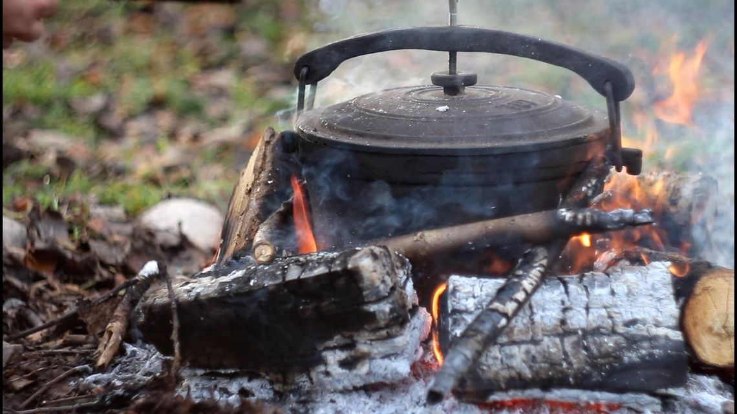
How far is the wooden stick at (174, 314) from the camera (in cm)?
219.0
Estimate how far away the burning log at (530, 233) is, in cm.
218.3
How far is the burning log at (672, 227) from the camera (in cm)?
235.7
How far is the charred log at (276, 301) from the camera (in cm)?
216.9
